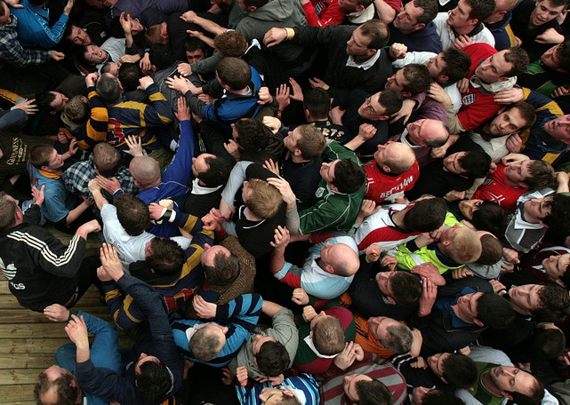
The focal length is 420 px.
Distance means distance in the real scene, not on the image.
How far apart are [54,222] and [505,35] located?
5849mm

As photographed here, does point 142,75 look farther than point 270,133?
Yes

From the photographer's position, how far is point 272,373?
3364mm

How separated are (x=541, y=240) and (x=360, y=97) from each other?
2675 millimetres

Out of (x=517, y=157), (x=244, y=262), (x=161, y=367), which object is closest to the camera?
(x=161, y=367)

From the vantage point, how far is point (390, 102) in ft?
13.4

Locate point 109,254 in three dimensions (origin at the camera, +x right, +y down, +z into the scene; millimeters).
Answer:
(-1506, 443, 3456)

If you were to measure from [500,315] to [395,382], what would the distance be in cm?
104

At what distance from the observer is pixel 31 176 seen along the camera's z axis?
437 centimetres

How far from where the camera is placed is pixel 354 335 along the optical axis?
3.92 meters

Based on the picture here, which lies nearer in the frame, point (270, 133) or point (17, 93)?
point (270, 133)

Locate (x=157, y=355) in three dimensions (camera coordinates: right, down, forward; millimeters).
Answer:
(-1072, 1278, 3438)

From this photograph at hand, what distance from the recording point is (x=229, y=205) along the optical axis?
13.4 feet

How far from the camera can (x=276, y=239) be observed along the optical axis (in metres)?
3.81

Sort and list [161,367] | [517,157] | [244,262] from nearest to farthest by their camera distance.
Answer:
1. [161,367]
2. [244,262]
3. [517,157]

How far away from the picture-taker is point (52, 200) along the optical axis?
429 cm

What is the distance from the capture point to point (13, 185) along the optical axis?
465cm

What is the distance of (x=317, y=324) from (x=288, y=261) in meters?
1.22

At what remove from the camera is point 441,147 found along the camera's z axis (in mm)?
4732

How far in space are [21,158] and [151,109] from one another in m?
1.56

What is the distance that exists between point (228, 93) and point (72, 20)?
119 inches

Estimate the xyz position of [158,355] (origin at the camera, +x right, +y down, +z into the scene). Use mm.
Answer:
(-1064, 1277, 3437)
